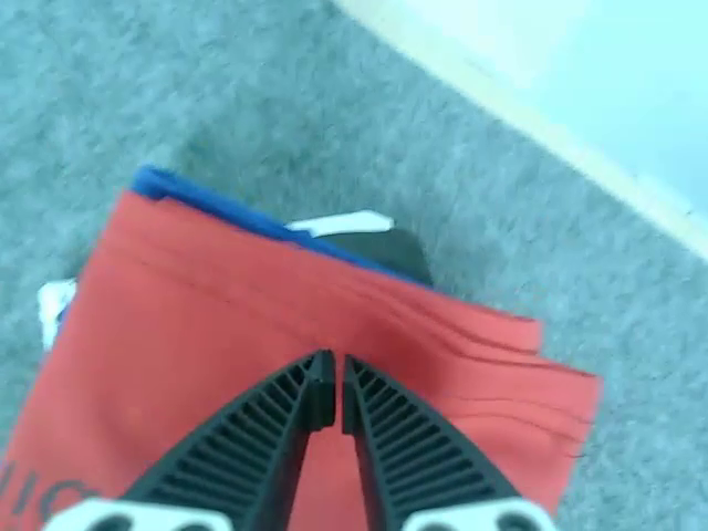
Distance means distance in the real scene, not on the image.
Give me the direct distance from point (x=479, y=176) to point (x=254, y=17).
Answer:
Close to 0.131 m.
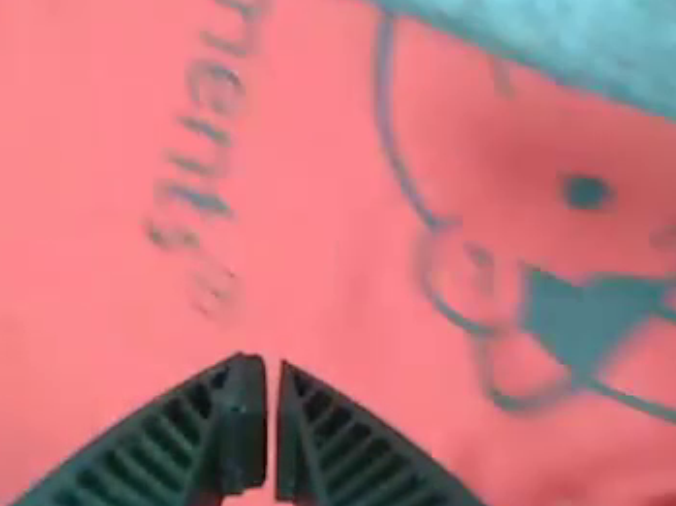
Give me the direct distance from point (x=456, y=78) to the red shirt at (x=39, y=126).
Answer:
Close to 0.095 m.
